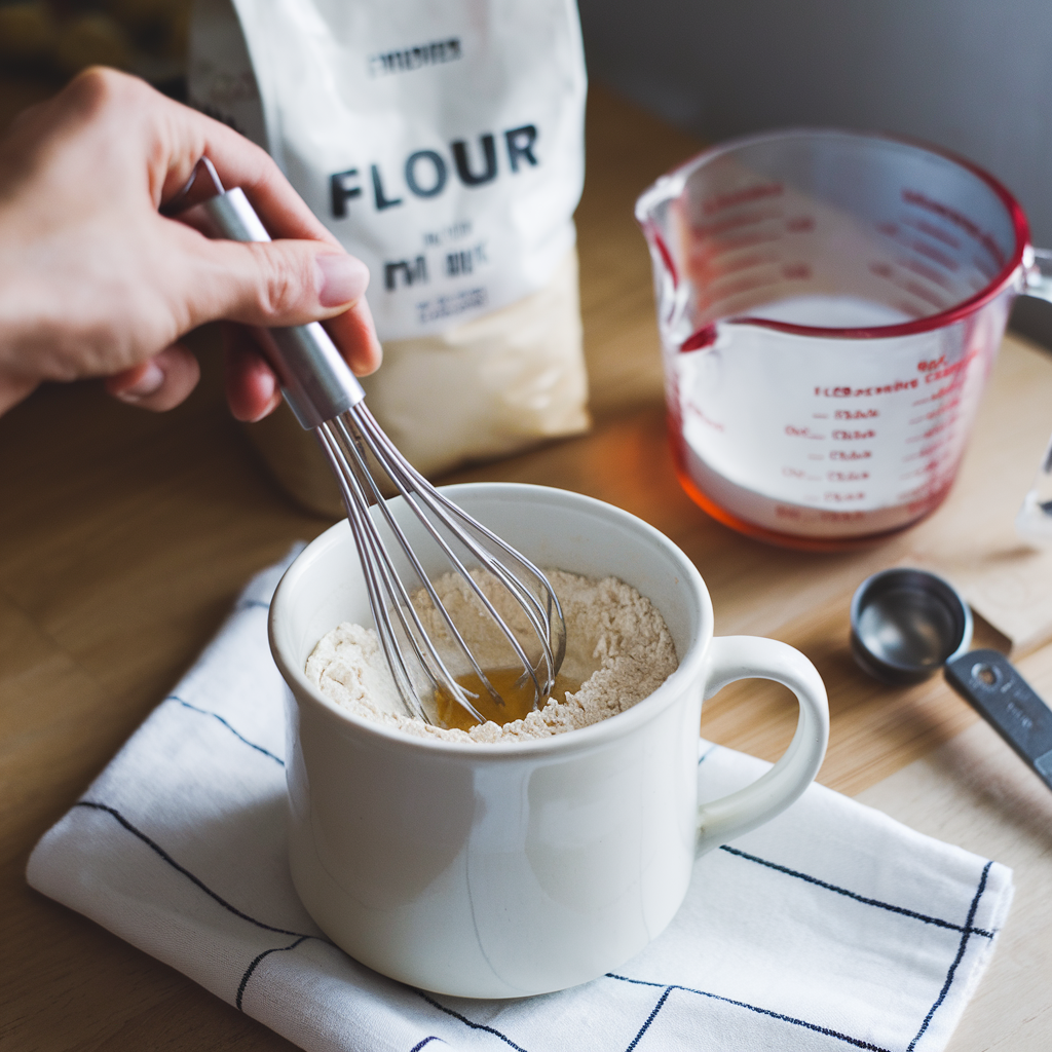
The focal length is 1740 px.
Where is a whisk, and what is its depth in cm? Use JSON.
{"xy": [362, 490], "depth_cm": 42.1}
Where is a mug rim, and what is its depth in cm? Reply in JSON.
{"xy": [500, 747], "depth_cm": 33.9}
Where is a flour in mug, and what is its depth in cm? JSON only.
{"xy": [594, 659], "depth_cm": 40.2}
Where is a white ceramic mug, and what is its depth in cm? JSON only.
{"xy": [519, 806], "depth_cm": 34.8}
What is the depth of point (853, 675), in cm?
47.7
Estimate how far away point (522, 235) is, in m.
0.520
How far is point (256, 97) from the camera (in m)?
0.474
